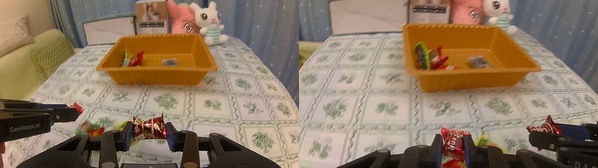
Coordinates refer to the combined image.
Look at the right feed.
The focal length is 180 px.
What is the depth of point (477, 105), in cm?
32.8
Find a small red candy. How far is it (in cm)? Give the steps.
Position in the image: (455, 142)
Opposite edges: (449, 157), (455, 129)
Apparent size = sqrt((455 - 449)^2 + (157 - 129)^2) = 29 px
Actual size: about 2.4 cm
Depth = focal length * actual size / apparent size = 180 * 2.4 / 29 = 14.9 cm
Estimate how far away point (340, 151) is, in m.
0.21
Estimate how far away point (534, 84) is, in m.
0.41
